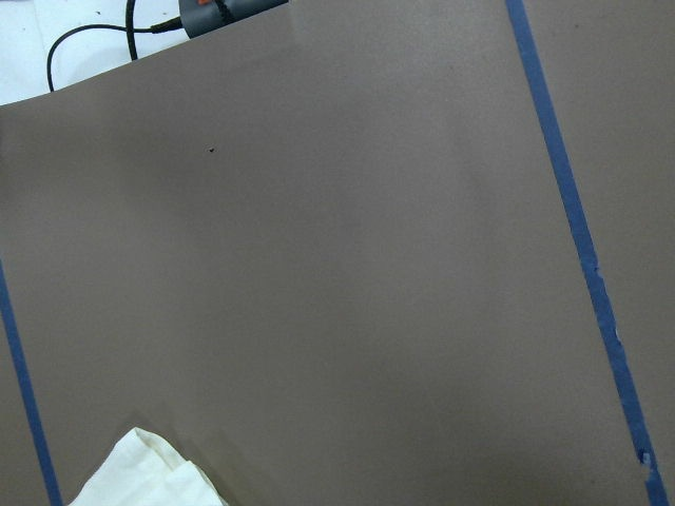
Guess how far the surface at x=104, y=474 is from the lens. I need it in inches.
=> 13.4
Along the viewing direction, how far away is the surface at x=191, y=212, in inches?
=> 13.3
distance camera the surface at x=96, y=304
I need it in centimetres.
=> 34.8
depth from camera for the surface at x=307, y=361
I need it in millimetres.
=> 324
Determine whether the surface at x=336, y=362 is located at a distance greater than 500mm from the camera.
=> nope
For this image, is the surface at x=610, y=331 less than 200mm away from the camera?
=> nope
